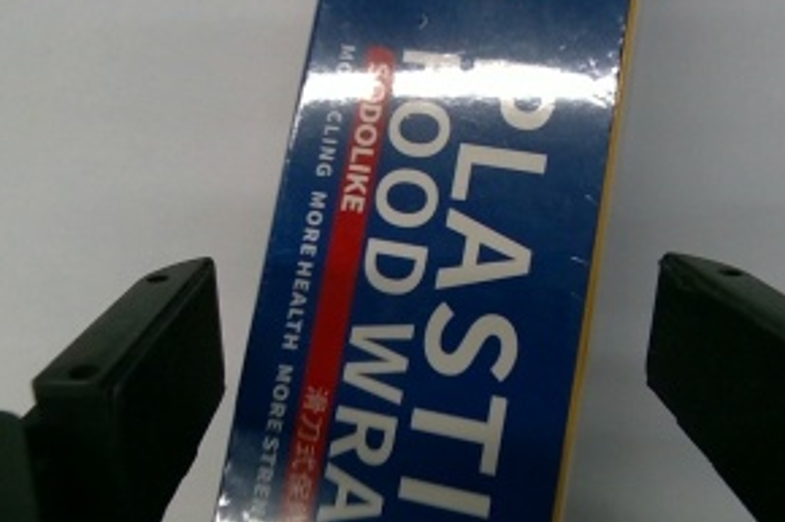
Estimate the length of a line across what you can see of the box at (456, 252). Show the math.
Real size: about 5.4 cm
Edge pixels: (274, 226), (593, 272)
Size in pixels = sqrt((593 - 274)^2 + (272 - 226)^2) = 322 px
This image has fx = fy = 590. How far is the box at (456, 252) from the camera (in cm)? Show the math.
Depth = focal length * real size / size in pixels = 590 * 5.4 / 322 = 9.9 cm
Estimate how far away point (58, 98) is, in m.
0.168
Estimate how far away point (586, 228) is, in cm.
9.5
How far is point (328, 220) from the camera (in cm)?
10.2
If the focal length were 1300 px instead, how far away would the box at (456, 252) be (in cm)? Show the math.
Depth = focal length * real size / size in pixels = 1300 * 5.4 / 322 = 21.8 cm
